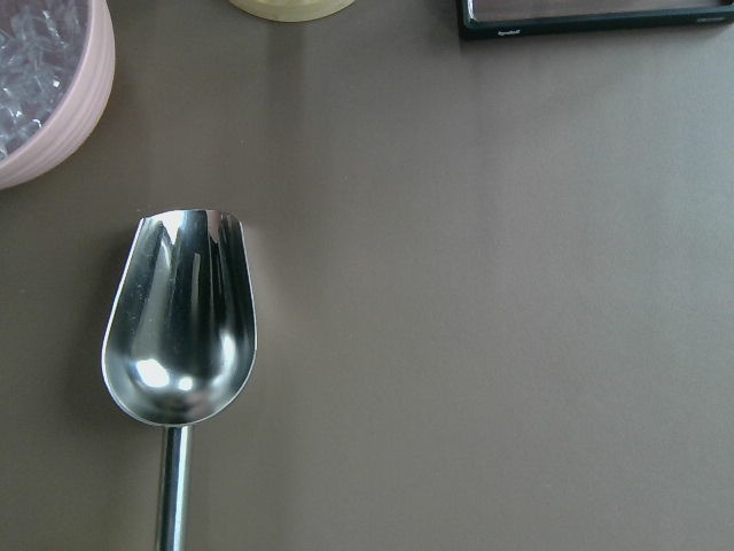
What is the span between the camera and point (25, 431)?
375 mm

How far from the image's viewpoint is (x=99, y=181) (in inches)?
15.24

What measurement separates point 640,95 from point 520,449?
27.4 centimetres

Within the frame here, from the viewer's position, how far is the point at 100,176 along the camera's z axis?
38.7 cm

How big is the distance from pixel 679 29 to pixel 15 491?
59.0 cm

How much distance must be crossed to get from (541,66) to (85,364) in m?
0.40

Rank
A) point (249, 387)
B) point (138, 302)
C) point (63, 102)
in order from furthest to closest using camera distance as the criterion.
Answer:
point (249, 387)
point (138, 302)
point (63, 102)

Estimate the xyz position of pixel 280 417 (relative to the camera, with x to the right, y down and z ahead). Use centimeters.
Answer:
(-6.2, 10.2, 37.7)

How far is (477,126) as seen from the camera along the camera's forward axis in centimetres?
39.1

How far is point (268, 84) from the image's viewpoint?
39.3 cm

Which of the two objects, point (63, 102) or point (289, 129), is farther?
point (289, 129)

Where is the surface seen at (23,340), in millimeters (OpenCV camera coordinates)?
(-247, 48, 379)

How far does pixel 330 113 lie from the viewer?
1.285 feet

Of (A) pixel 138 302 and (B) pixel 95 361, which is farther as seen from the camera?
(B) pixel 95 361

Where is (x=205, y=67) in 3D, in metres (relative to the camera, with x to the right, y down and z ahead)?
(-0.121, -0.153, 0.393)

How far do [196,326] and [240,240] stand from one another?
65mm

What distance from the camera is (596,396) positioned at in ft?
1.24

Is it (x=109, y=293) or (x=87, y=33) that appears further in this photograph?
(x=109, y=293)

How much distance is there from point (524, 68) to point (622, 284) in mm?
174

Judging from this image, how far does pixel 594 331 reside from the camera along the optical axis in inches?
15.03

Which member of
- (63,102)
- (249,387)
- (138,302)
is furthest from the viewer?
(249,387)

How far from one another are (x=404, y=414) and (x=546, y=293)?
13.5 centimetres

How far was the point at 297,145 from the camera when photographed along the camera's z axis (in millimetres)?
390
